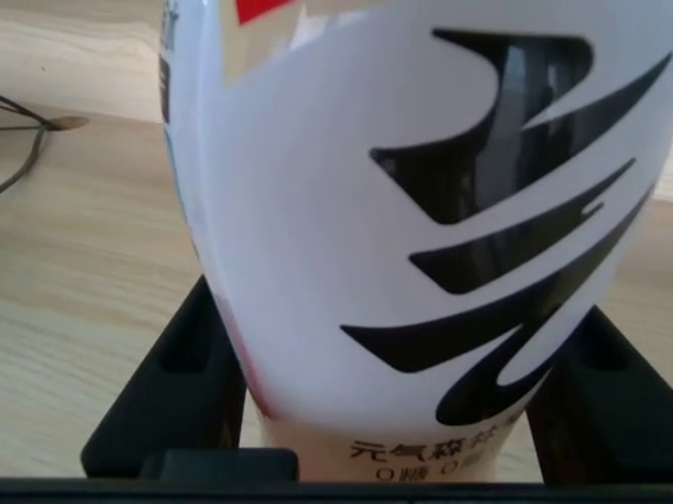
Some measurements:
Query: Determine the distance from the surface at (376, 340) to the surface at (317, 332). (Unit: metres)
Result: Roughly 0.008 m
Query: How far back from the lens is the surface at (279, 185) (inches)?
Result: Roughly 2.1 in
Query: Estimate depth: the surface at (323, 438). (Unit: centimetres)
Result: Roughly 7.8 cm
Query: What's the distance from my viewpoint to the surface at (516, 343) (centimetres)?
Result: Roughly 6.7 cm
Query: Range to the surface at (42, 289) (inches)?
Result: Roughly 11.1 in
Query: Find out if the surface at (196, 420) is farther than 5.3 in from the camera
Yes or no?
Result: No
